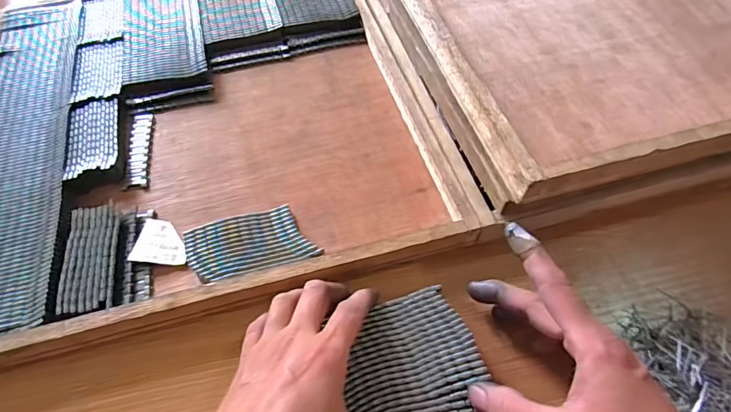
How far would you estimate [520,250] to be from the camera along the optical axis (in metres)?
0.276

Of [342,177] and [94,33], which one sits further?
[94,33]

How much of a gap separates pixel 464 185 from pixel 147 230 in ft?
0.823

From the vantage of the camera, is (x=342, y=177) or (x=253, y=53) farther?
(x=253, y=53)

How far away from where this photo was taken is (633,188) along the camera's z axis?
357 mm

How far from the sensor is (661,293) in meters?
0.343

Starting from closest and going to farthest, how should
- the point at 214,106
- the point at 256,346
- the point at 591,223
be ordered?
the point at 256,346 → the point at 591,223 → the point at 214,106

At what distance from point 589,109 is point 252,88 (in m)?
0.298

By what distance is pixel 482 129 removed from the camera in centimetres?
32.3

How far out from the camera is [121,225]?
1.115 ft

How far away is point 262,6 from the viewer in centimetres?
46.9

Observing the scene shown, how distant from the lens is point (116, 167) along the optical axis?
0.365m

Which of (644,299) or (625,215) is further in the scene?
(625,215)

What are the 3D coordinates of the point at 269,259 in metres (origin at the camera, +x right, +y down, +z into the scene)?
(-0.070, 0.038, 0.324)

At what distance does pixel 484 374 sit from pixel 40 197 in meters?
0.355

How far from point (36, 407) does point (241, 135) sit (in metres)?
0.246

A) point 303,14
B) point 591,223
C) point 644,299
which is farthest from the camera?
point 303,14

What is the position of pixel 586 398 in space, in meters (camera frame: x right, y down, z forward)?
(0.109, 0.095, 0.238)

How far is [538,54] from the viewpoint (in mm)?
374

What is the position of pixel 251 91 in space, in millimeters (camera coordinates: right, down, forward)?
(-114, -114, 431)

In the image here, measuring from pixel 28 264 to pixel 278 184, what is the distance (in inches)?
7.54

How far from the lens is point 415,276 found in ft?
1.128
